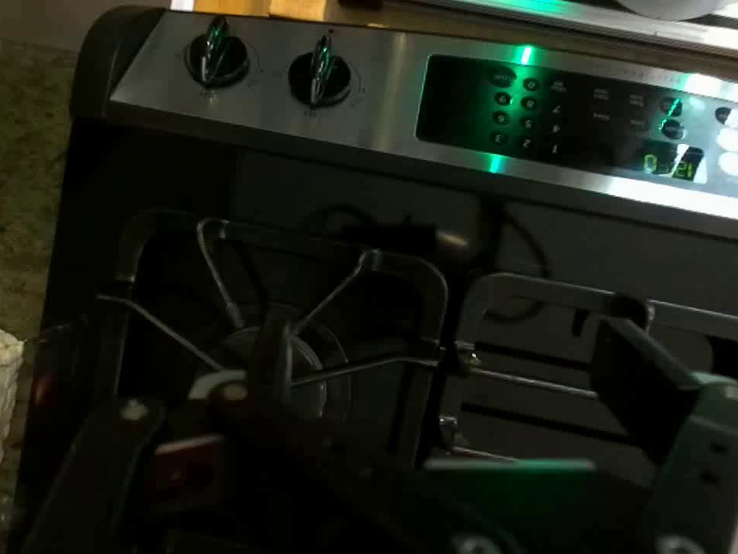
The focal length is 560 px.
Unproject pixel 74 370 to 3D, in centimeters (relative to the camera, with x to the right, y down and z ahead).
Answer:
(-20.9, 6.7, 38.9)

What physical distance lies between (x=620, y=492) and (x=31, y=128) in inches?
17.52

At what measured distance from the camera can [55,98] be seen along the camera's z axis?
398mm

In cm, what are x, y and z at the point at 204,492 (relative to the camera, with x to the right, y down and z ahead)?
(-3.4, 4.4, 11.3)

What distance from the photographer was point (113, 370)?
0.374m

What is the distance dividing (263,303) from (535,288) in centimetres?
17.9

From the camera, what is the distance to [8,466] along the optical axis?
1.320 ft

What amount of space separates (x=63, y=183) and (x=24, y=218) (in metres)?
0.043

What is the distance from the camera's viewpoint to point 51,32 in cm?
41.2

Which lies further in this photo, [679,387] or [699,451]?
[679,387]

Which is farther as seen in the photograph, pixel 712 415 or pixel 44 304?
pixel 44 304

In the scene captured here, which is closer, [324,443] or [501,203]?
[324,443]

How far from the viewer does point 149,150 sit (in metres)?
0.391

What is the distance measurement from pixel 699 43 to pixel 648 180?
14.6 centimetres

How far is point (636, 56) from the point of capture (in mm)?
469

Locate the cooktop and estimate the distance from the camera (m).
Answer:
(314, 180), 0.395 m

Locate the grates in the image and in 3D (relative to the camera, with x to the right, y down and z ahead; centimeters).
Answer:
[560,291], at (12.4, 0.9, 37.7)

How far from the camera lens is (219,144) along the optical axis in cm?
39.2

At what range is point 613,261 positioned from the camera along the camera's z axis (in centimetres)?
39.8
